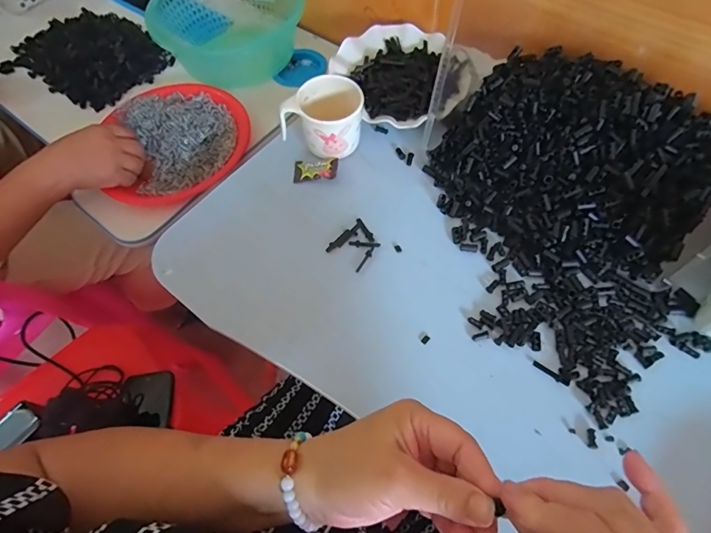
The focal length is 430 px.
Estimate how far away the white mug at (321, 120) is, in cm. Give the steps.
Edges: (279, 115), (362, 115)
Real size ≈ 9.7 cm
Size in pixels = 362 - 279 = 83 px
Depth = focal length * real size / size in pixels = 430 * 9.7 / 83 = 50.3 cm
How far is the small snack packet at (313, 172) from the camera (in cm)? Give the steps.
Edges: (294, 172), (337, 169)
Real size ≈ 5.2 cm
Size in pixels = sqrt((337 - 294)^2 + (172 - 169)^2) = 43 px
Depth = focal length * real size / size in pixels = 430 * 5.2 / 43 = 52.0 cm
